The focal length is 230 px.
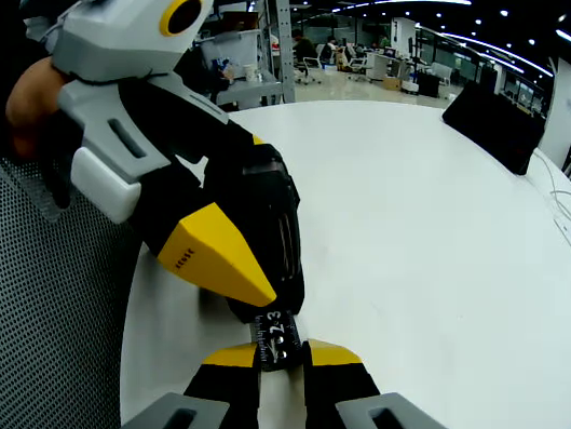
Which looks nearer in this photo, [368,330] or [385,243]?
[368,330]

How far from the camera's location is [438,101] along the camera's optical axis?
11.611ft

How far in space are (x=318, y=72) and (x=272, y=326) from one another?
5344 mm

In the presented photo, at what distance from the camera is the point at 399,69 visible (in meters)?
3.602

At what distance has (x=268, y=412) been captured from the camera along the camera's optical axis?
88mm

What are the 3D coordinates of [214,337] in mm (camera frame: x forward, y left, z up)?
(122, 44, -75)

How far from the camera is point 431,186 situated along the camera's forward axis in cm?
22.2

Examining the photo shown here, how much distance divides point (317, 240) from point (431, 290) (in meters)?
0.096

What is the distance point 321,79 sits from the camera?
393.5cm

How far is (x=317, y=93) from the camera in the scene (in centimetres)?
314.5

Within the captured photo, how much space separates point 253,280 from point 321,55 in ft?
19.227

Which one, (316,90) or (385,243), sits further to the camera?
(316,90)

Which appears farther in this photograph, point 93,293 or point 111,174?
point 93,293

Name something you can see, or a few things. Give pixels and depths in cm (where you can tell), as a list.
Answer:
- case (270, 229): 10.0 cm
- mesh chair seat (18, 325)

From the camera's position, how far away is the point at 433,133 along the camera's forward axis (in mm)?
340

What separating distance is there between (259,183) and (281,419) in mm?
122

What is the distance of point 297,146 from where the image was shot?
0.293m

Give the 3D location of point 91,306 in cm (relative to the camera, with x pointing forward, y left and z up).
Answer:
(12.0, 15.1, -6.8)
